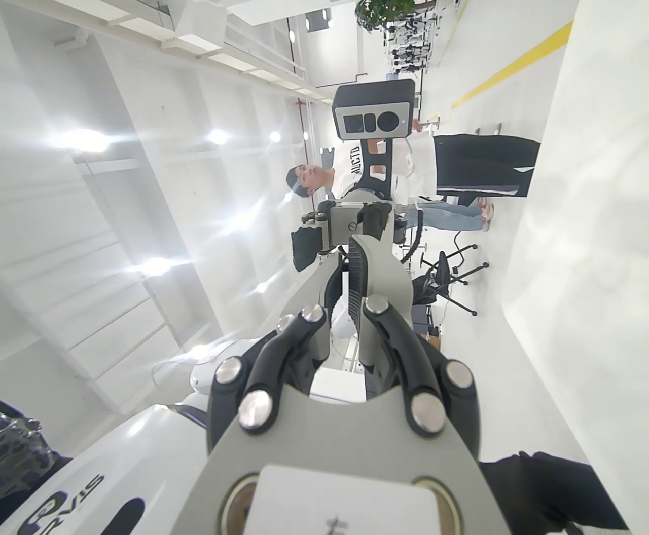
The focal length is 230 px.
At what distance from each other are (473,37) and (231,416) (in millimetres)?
4633

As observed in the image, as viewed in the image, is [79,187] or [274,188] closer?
[79,187]

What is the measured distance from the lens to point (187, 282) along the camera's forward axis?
147.01 inches

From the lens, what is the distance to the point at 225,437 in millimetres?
54

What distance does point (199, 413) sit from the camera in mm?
387

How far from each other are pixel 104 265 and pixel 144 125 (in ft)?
6.426

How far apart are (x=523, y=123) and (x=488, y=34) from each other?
168.8 cm

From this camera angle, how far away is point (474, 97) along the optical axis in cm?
298.3

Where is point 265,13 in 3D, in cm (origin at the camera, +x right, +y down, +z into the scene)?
(-145.0, -434.6, 415.4)

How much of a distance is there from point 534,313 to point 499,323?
2075 mm

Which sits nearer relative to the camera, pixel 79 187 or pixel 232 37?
pixel 79 187

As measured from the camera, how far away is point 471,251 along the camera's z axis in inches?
111.17

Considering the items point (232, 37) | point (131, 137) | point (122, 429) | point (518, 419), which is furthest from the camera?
point (232, 37)

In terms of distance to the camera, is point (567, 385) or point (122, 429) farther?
point (122, 429)

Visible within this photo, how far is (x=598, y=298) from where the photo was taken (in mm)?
242

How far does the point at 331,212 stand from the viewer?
20.6 centimetres

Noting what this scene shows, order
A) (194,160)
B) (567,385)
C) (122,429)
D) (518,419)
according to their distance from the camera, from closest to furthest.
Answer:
1. (567,385)
2. (122,429)
3. (518,419)
4. (194,160)

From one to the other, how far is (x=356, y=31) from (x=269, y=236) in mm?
5379

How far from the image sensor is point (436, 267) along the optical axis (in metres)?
2.770

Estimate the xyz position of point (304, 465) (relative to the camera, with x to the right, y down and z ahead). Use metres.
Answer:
(-0.009, 0.048, 0.050)

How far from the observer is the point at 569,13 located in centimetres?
131.8

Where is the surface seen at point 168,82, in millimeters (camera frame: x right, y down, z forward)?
(-2636, -2504, 3380)

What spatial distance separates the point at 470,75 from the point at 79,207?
5.301 metres
